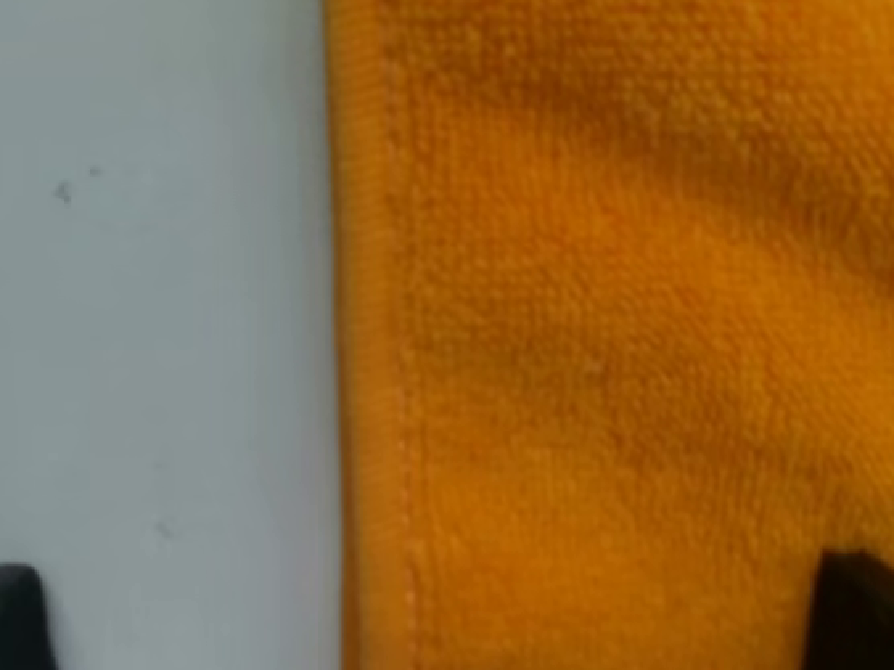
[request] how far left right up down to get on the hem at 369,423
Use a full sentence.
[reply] To aim the arm at the hem at 369,423, jog it 0.6 cm left and 2.3 cm up.
